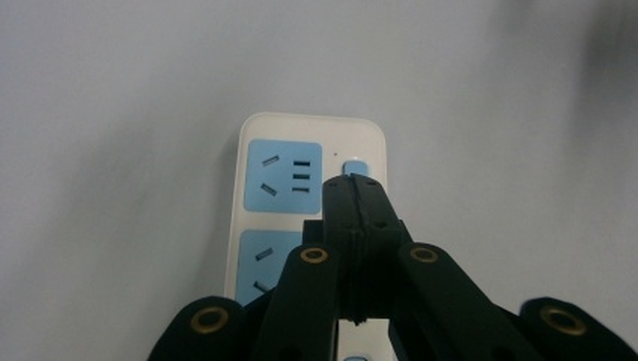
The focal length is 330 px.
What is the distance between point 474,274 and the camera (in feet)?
0.58

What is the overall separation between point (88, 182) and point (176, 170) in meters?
0.05

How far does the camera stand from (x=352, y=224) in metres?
0.08

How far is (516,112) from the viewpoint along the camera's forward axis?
0.682 ft

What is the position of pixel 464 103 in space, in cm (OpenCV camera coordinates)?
(9.2, -4.9, 20.6)

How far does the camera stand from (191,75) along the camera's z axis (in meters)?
0.20

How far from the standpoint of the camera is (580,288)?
18.2 centimetres

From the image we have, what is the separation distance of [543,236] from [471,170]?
5.5 centimetres

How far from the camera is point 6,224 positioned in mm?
165

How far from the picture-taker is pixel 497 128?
203 mm

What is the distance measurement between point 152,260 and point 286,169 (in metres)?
0.09

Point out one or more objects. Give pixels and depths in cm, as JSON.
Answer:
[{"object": "blue switch", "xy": [357, 164], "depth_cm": 15.7}]

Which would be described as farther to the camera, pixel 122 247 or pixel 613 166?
pixel 613 166

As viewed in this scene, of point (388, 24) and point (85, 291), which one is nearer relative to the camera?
point (85, 291)

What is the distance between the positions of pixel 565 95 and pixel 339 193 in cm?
21.0

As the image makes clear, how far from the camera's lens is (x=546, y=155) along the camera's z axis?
0.20 meters

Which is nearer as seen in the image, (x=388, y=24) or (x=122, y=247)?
(x=122, y=247)

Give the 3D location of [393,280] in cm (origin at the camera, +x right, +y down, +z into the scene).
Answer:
(1.6, 2.2, 7.1)
